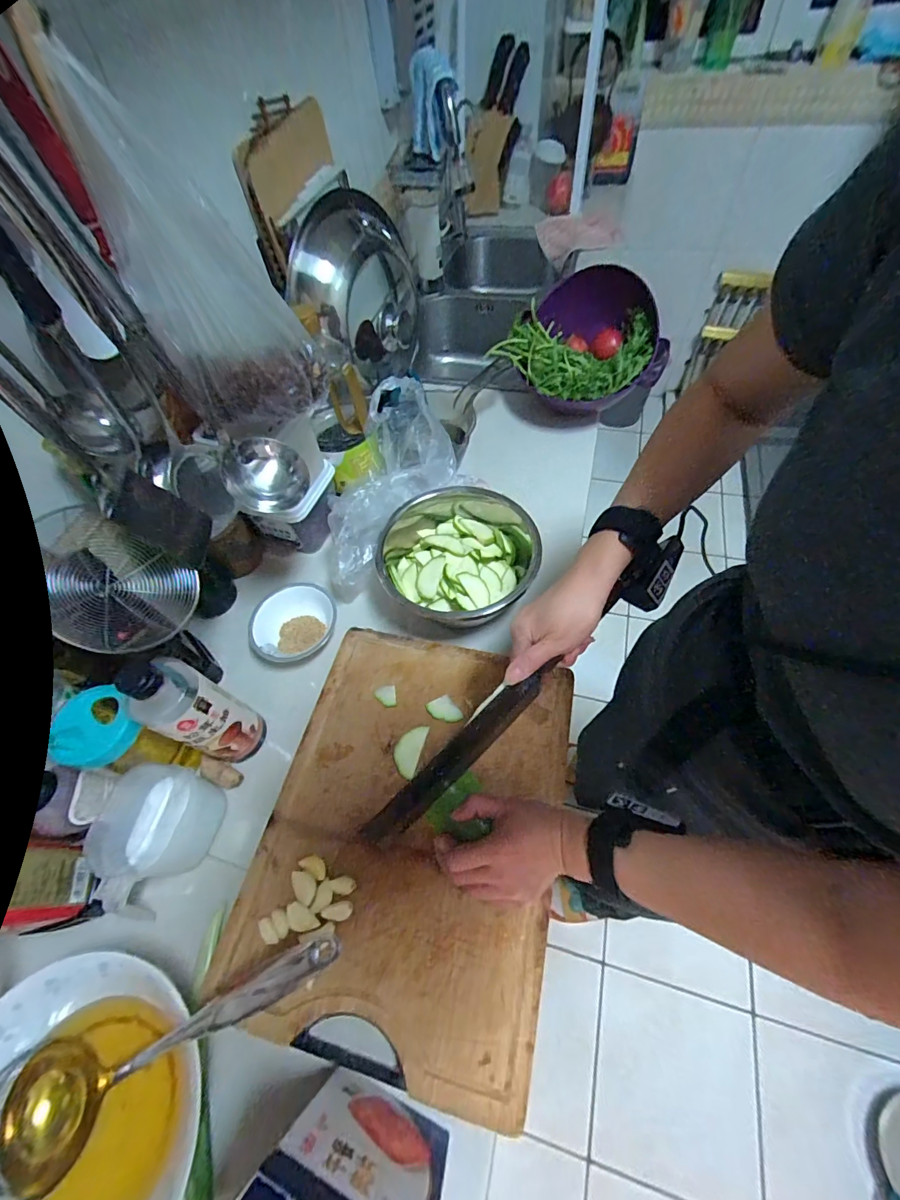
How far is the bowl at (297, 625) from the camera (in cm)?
63.0
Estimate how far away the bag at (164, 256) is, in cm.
41.7
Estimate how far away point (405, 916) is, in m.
0.470
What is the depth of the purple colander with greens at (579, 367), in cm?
80.7
